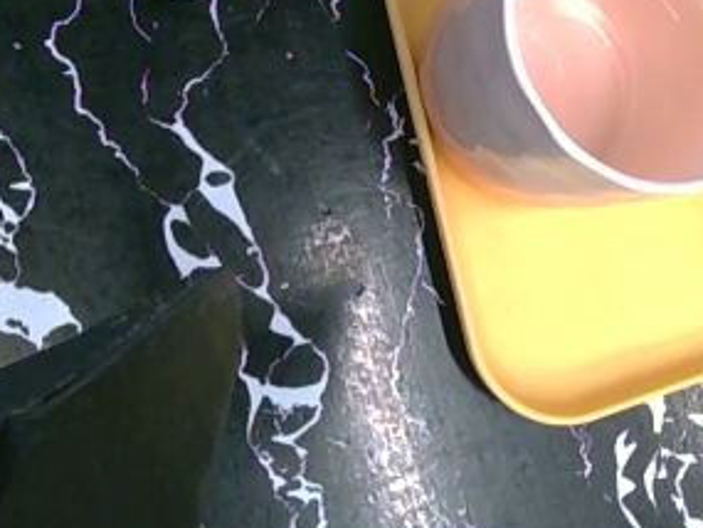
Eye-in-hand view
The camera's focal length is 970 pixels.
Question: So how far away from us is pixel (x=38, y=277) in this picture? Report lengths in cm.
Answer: It's roughly 28.7 cm from the lens.

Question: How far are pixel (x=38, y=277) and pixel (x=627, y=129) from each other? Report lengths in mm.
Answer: Straight line: 181 mm.

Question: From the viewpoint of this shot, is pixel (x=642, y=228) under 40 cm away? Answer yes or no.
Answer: yes

